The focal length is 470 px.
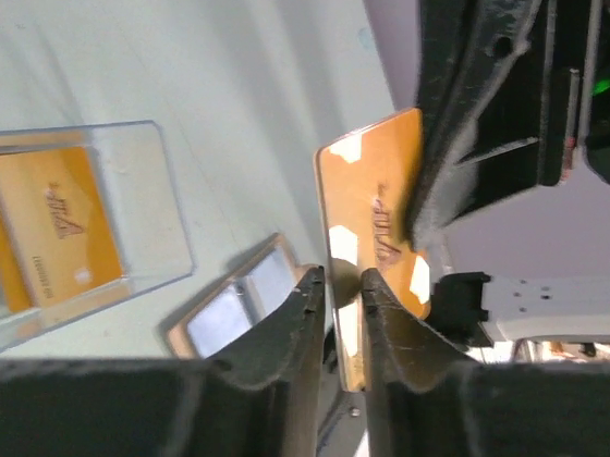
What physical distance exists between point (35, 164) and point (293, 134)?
272 mm

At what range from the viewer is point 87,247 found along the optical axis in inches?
11.61

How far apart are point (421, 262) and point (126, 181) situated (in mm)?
234

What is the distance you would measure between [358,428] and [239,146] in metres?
0.34

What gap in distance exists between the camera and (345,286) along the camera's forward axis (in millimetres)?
142

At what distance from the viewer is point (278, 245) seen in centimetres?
45.4

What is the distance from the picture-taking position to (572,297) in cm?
45.4

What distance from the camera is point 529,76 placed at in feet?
0.59

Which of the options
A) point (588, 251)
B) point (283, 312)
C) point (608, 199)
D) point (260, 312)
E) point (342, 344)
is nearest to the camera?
point (283, 312)

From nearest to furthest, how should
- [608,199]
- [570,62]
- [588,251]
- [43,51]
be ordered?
[570,62], [43,51], [608,199], [588,251]

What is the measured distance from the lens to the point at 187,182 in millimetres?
377

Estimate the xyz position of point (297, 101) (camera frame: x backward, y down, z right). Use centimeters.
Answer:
(-51.4, -13.9, -0.7)

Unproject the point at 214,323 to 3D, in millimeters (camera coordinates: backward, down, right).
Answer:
(-376, 74, -70)

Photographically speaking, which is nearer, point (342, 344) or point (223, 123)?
point (342, 344)

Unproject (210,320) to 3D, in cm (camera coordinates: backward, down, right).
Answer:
(-37.4, 7.1, -7.2)

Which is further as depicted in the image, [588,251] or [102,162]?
[588,251]

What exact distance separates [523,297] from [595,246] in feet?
1.15

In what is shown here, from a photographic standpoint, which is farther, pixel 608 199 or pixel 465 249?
pixel 465 249

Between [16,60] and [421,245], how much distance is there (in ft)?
0.85

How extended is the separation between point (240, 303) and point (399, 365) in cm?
33.8

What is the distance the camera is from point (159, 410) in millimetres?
33

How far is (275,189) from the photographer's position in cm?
46.5

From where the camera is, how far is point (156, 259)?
34.7 cm
